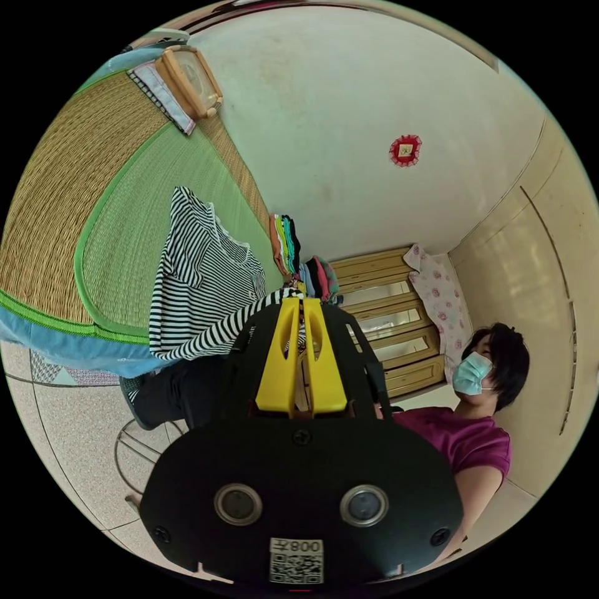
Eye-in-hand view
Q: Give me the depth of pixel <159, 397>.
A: 334 mm.
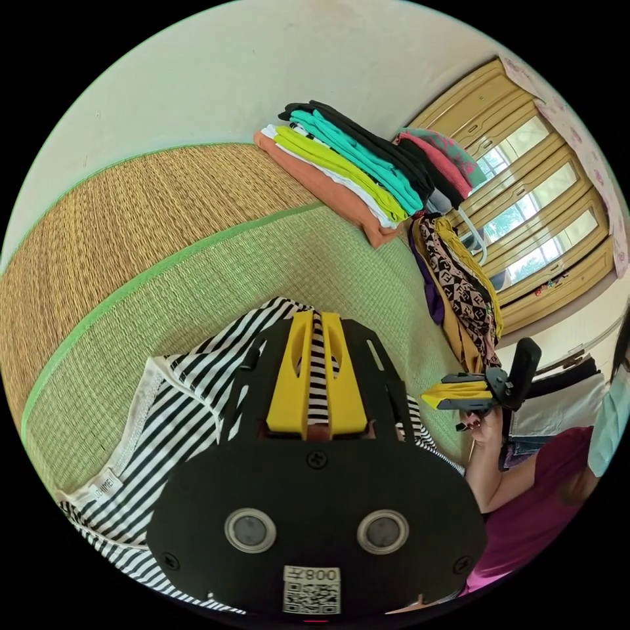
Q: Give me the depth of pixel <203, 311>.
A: 174 mm.
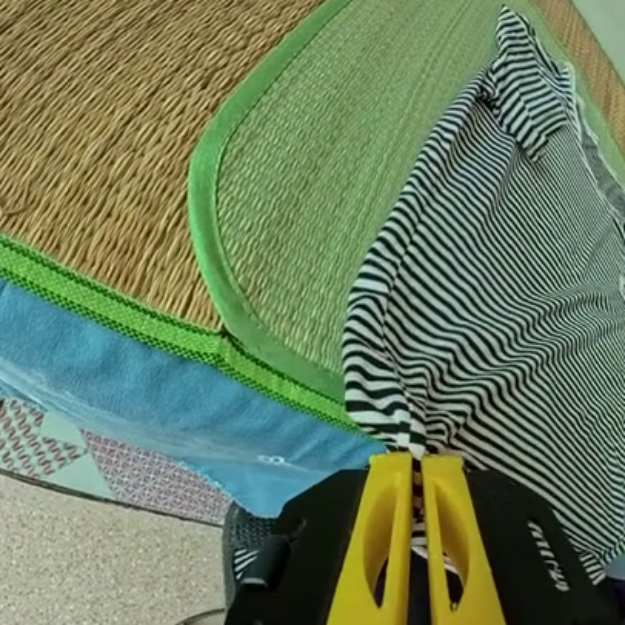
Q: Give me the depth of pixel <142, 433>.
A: 267 mm.
